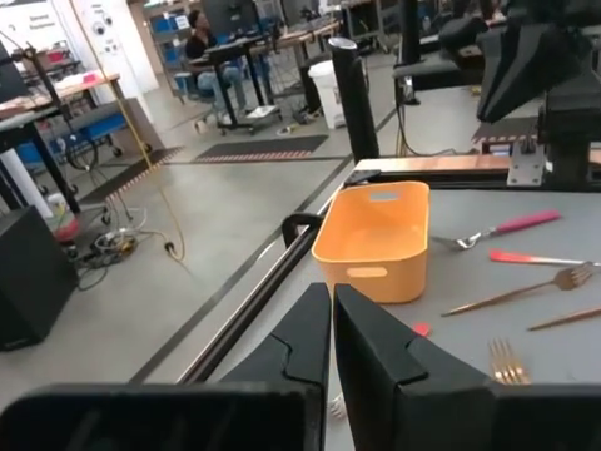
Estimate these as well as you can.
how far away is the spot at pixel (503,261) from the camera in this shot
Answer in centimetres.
53.1 centimetres
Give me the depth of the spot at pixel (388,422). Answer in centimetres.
6.3 centimetres
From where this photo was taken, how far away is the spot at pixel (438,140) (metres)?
3.068 metres
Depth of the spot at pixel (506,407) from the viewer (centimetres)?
3.5 centimetres
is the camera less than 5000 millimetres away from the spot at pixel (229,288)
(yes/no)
Yes
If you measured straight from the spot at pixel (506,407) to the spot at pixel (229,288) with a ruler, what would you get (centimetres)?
219.0 centimetres
